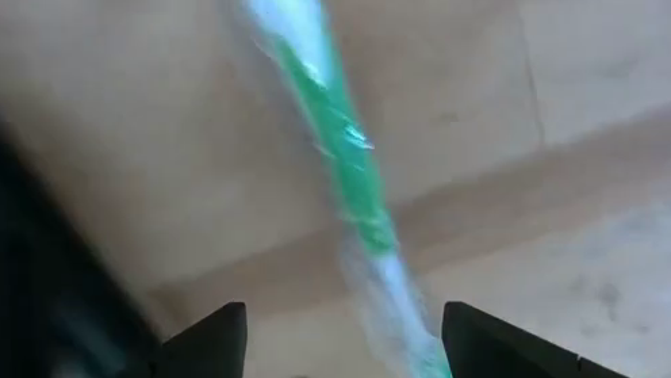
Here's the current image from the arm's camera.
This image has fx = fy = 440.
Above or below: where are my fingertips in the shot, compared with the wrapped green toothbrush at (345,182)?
below

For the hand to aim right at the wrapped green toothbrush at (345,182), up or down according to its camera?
up

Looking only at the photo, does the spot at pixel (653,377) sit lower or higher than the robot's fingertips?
lower

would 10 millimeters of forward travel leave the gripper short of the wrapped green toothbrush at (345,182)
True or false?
true

